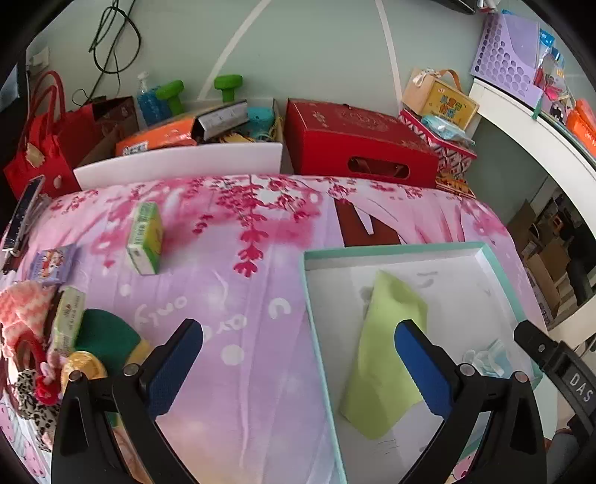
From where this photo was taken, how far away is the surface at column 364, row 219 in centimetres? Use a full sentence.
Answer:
Along the camera's viewing axis, the surface at column 364, row 219 is 29 cm out.
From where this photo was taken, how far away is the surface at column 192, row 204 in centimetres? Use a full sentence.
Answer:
Along the camera's viewing axis, the surface at column 192, row 204 is 27 cm out.
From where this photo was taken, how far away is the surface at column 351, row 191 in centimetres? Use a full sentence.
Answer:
Along the camera's viewing axis, the surface at column 351, row 191 is 32 cm out.
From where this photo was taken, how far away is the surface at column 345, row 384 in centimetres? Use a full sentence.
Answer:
Along the camera's viewing axis, the surface at column 345, row 384 is 17 cm out.
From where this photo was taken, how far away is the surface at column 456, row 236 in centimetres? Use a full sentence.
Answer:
Along the camera's viewing axis, the surface at column 456, row 236 is 30 cm out.
